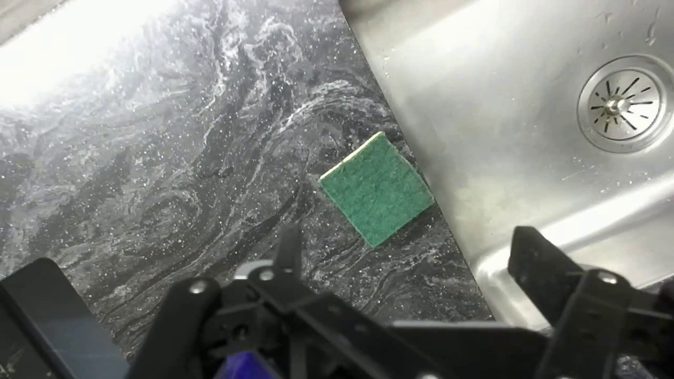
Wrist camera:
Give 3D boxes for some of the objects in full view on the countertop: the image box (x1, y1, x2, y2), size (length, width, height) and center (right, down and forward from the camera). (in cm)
1. green sponge: [319, 132, 434, 247]; [8.0, 7.2, 1.6]; [3.6, 0.0, 34.4] cm

